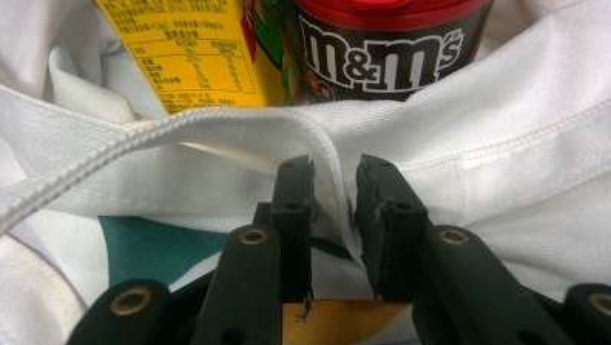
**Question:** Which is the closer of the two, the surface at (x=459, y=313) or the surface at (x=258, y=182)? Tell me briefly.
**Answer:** The surface at (x=459, y=313).

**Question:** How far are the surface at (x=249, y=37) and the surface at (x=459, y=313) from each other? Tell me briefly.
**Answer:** Approximately 0.084 m.

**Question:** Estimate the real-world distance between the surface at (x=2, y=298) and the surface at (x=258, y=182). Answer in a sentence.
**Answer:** They're about 0.102 m apart.

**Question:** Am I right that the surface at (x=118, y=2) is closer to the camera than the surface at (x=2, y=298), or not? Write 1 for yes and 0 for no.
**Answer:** 1

